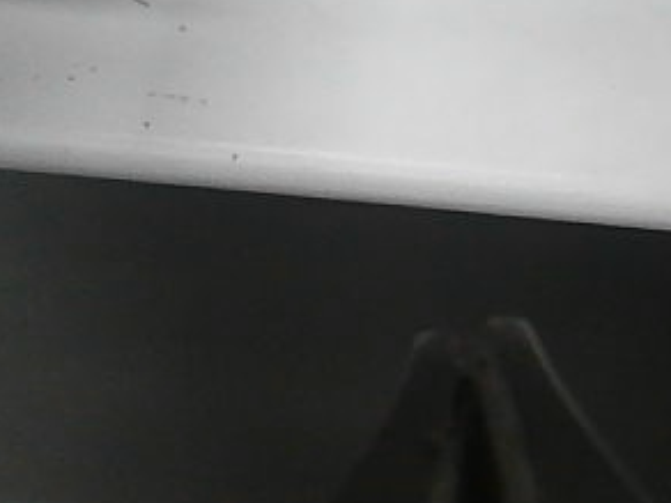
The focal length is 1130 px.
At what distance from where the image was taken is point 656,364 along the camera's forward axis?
102.5 cm

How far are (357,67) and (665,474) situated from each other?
733 millimetres

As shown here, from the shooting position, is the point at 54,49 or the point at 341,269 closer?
the point at 54,49

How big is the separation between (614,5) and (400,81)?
3.13 inches

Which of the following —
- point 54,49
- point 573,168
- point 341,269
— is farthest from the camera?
point 341,269

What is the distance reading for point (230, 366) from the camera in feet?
3.63

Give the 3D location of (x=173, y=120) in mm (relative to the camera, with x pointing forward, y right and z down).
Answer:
(383, -54, -44)

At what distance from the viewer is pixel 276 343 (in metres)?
1.10

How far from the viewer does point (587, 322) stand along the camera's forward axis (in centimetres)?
104.1

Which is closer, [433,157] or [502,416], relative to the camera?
[502,416]

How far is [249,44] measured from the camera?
0.39 metres

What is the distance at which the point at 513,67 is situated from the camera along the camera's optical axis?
0.38 meters

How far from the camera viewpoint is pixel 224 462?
1085mm

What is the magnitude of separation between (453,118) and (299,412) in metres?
0.74

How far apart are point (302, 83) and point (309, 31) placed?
0.80 inches

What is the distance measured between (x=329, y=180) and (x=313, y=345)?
736 millimetres

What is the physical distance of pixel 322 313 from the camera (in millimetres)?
1108

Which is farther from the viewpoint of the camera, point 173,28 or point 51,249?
point 51,249

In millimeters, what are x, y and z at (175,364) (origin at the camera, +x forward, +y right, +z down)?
(1114, -148, 103)

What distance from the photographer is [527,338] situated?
0.11m

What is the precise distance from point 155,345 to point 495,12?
2.589ft

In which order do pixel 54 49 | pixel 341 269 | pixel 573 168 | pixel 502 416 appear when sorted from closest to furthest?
pixel 502 416, pixel 573 168, pixel 54 49, pixel 341 269

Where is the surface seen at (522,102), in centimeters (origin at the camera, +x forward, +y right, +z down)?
(37.1, 6.2, -4.9)
